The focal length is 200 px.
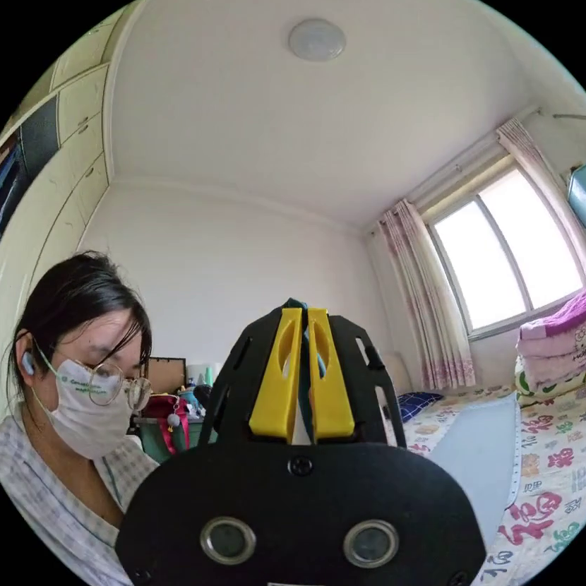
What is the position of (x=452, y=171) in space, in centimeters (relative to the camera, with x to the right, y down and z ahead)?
(171.9, -140.2, 154.3)

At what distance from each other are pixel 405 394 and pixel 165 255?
8.650ft

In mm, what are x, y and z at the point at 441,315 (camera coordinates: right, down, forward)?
(1459, 194, 1619)

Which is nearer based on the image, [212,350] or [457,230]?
[212,350]

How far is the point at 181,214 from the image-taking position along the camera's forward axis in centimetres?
161.5

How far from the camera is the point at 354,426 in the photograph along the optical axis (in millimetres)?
55

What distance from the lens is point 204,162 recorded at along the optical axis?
1.53 meters

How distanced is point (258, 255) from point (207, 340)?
0.87 meters

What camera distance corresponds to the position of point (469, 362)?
131.0 centimetres

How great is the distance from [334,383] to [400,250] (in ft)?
7.97

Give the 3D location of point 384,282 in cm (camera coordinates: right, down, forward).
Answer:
(113.7, -15.3, 233.4)

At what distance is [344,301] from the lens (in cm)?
206.6

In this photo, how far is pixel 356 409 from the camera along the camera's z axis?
59 mm

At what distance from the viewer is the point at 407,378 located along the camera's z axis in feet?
6.32

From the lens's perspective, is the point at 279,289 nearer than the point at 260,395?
No

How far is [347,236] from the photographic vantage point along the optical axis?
246.5cm

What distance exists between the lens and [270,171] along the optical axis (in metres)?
1.74

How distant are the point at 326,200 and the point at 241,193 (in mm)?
934

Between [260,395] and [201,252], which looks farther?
[201,252]

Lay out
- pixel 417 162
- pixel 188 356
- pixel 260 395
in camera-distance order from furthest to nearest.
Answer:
pixel 417 162, pixel 188 356, pixel 260 395

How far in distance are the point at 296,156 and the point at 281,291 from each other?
125.2cm

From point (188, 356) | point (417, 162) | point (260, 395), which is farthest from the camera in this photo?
point (417, 162)

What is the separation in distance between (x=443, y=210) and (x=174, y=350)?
299.4 centimetres
